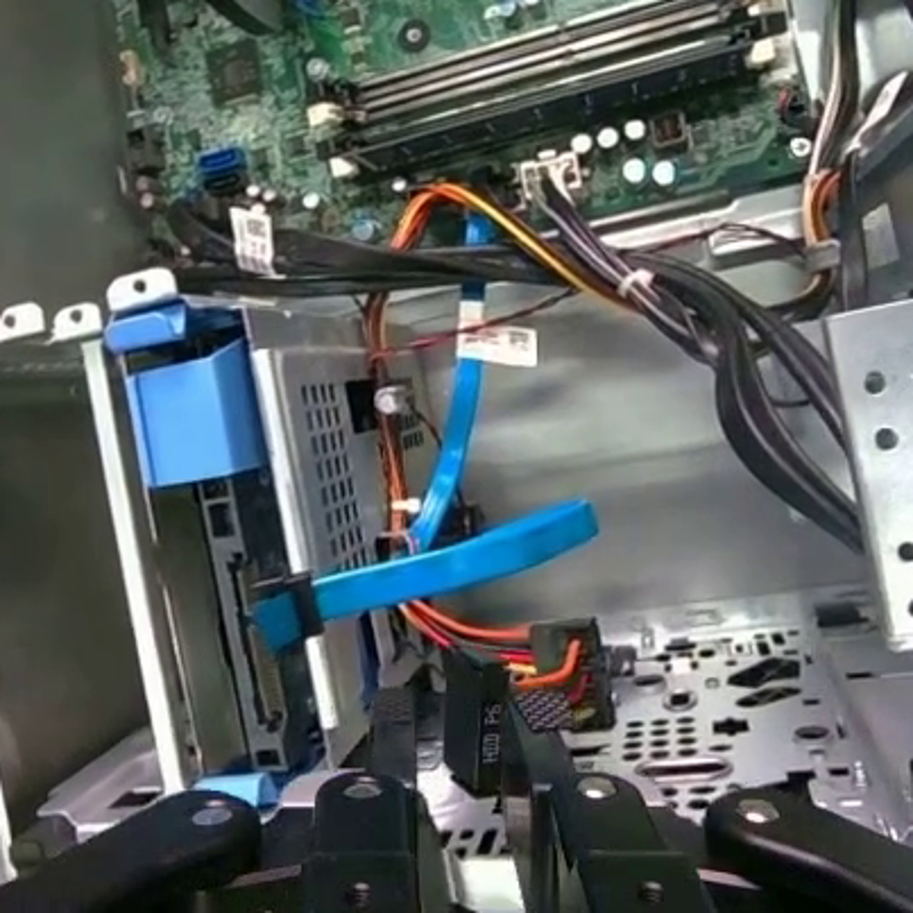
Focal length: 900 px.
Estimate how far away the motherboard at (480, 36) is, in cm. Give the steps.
Real span ~ 24.9 cm
Edges: (121, 36), (787, 36)
Span in pixels = 787 - 121 = 666 px
Depth = focal length * real span / span in pixels = 900 * 24.9 / 666 = 33.6 cm
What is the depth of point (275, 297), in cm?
28.7
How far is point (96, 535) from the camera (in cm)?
29.2
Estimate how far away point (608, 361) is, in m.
0.330
